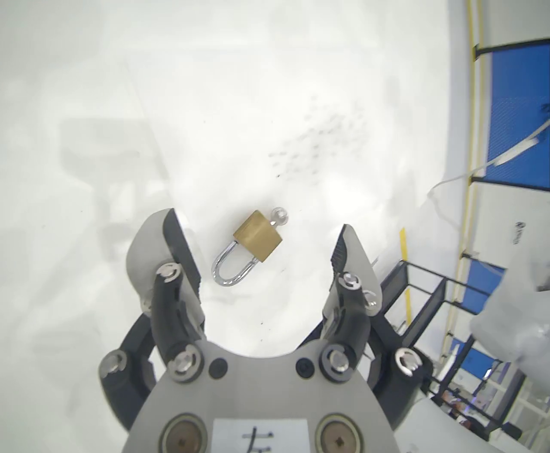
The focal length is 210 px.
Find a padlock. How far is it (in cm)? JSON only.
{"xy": [256, 235], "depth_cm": 18.4}
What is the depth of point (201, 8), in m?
0.13
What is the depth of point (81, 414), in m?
0.18
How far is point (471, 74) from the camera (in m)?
1.79
